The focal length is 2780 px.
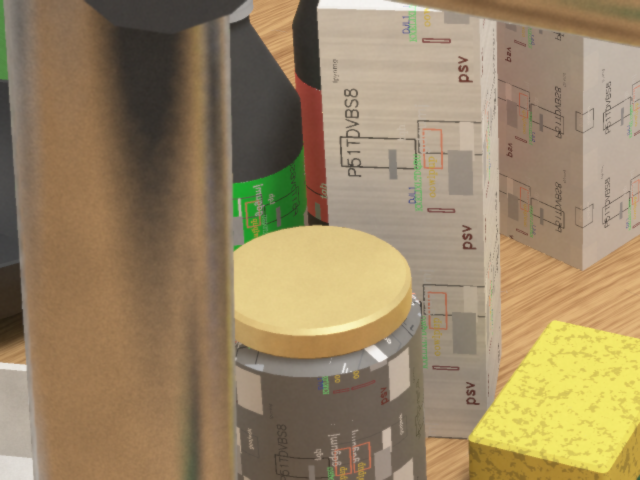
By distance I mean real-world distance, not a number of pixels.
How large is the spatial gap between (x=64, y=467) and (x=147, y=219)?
0.315ft

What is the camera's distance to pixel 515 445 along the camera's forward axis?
3.977 feet

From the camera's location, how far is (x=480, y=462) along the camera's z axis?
122.3cm

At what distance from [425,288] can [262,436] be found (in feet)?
0.42

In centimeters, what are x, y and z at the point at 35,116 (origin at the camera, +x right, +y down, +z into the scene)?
(-8.2, -3.5, 79.6)

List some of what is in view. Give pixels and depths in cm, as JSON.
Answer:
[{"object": "jar", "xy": [327, 358], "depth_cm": 113.0}]

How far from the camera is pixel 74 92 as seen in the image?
783 mm

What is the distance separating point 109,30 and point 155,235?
2.67 inches

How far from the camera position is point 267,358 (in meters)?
1.13

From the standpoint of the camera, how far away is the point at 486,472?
4.018 ft

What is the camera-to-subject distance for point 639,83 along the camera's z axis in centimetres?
137.6

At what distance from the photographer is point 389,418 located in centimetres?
115.4

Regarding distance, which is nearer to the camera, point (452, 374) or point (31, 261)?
point (31, 261)

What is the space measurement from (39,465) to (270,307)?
0.28 m

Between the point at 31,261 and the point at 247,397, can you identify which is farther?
the point at 247,397

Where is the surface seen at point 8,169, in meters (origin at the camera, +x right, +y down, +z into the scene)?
(-0.165, -0.037, 1.469)

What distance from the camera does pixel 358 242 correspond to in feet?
3.86

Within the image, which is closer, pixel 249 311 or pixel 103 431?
pixel 103 431
